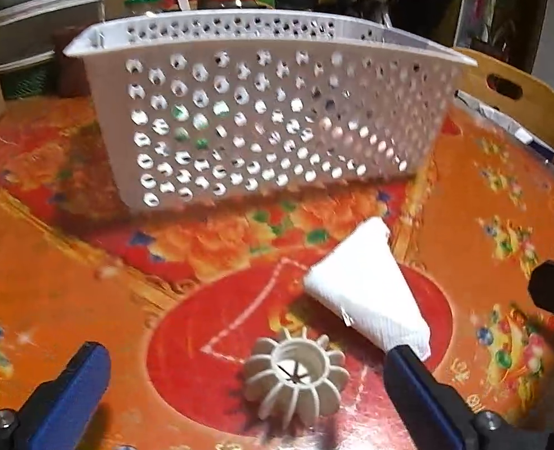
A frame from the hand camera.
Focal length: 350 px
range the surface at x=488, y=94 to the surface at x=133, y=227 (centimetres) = 88
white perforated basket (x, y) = x=267, y=107
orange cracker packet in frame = false
